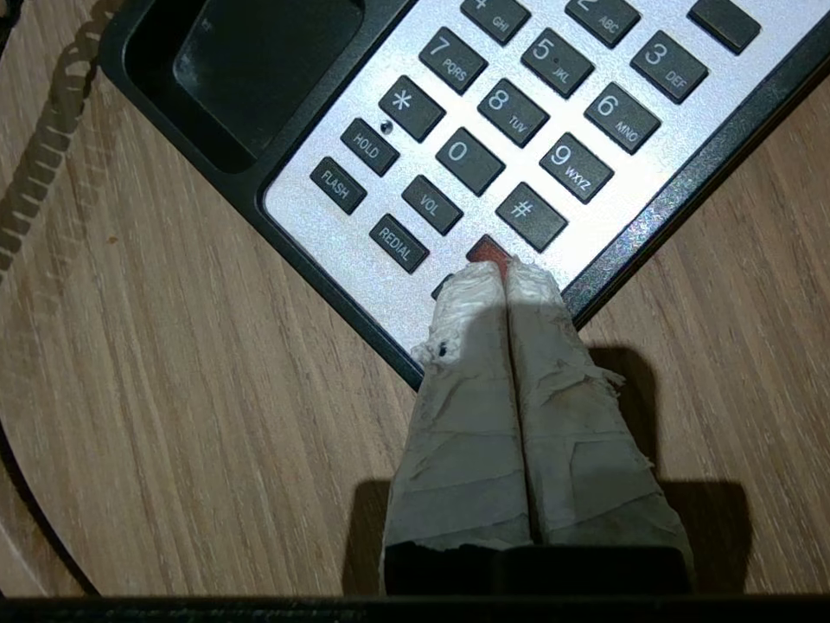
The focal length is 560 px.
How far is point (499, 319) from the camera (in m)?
0.104
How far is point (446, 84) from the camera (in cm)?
13.6
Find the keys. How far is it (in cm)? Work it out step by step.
Pixel: (503, 112)
Edges: (490, 93), (535, 132)
Size in pixels = sqrt((535 - 490)^2 + (132 - 93)^2) = 60 px
Real size ≈ 1.5 cm
Distance = focal length * real size / size in pixels = 560 * 1.5 / 60 = 14.0 cm
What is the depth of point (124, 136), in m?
0.190
